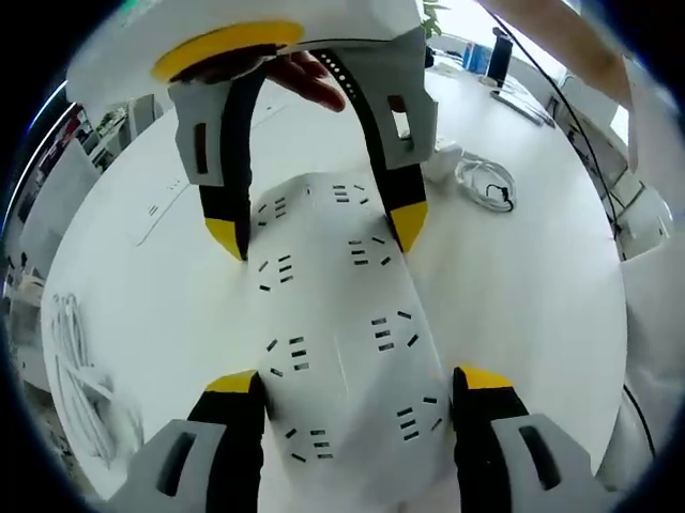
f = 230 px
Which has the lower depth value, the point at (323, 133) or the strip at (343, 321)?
the strip at (343, 321)

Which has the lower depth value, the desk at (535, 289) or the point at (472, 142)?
the desk at (535, 289)

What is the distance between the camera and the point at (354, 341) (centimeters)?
about 9.8 cm

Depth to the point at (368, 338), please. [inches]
about 3.9 in

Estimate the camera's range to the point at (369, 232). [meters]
about 0.127 m

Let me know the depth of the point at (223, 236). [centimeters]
about 11.8 cm

